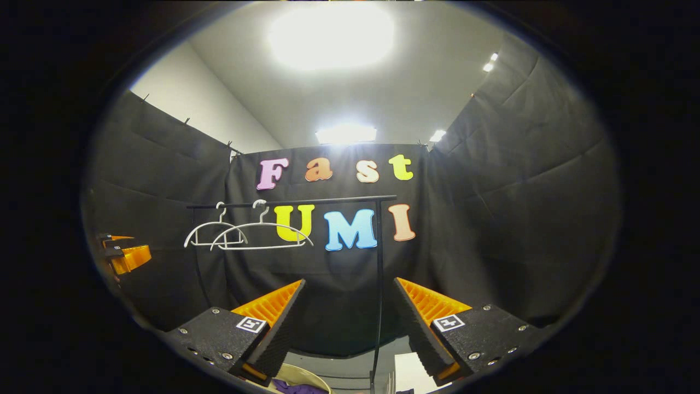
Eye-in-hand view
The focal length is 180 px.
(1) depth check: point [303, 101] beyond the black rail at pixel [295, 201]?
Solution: yes
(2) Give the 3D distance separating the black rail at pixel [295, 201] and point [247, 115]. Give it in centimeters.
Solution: 272.4 cm
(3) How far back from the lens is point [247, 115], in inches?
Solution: 85.4 in
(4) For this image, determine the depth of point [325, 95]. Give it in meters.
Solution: 2.032 m
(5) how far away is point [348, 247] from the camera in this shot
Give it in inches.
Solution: 44.0 in
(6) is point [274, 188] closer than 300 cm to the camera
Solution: yes
